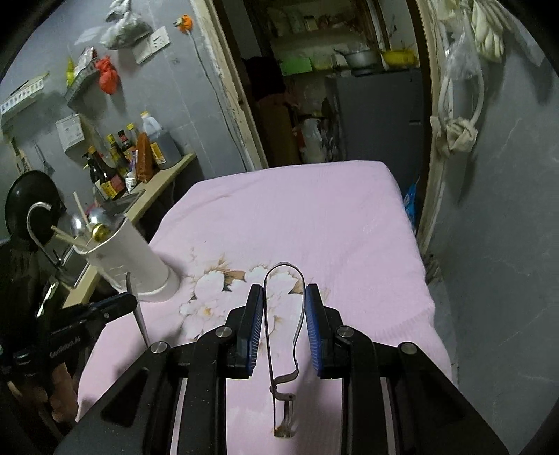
> Is point (400,173) nearer the camera than point (270,373), or is it the reverse?
Point (270,373)
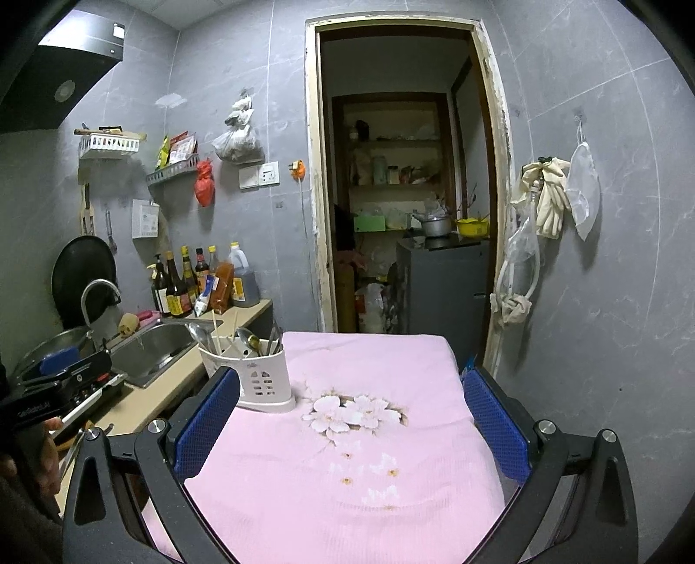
> Is point (456,203) nearer the camera than point (225,227), or is it the reverse?
Point (225,227)
